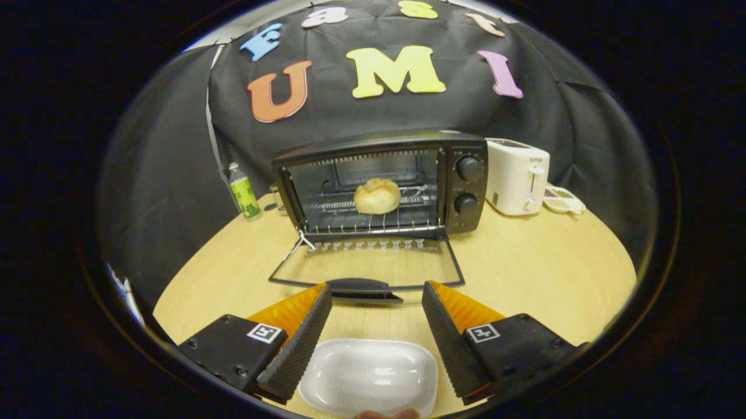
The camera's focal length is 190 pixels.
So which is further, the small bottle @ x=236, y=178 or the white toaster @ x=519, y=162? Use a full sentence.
Of the small bottle @ x=236, y=178 and the white toaster @ x=519, y=162, the camera is farther from the small bottle.
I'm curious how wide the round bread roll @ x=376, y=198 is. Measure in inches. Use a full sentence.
From the image, the width of the round bread roll @ x=376, y=198 is estimated at 3.0in.
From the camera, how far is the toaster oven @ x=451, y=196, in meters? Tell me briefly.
The toaster oven @ x=451, y=196 lies at roughly 0.267m from the camera.
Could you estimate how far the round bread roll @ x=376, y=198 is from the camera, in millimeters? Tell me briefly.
The round bread roll @ x=376, y=198 is at a depth of 295mm.
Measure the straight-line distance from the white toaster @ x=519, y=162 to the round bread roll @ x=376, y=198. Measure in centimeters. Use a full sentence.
Going straight from the white toaster @ x=519, y=162 to the round bread roll @ x=376, y=198 covers 29.2cm.
